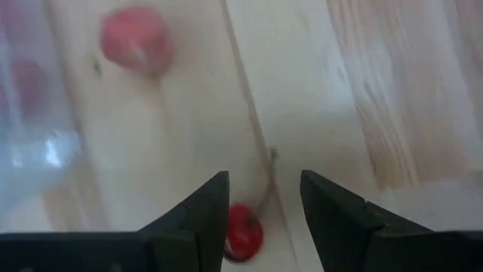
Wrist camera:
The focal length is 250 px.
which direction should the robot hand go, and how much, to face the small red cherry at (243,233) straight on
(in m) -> Left by 0.010m / down by 0.020m
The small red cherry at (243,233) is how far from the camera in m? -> ~0.106m
